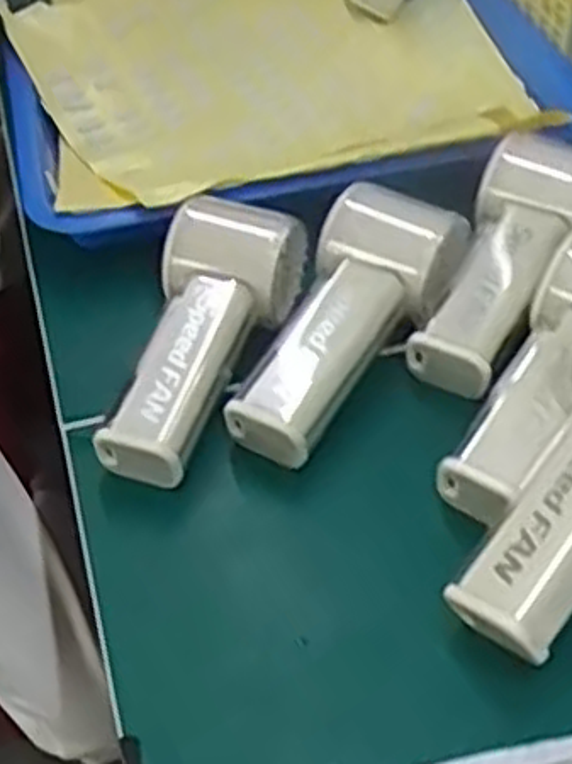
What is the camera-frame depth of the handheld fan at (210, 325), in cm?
48.1
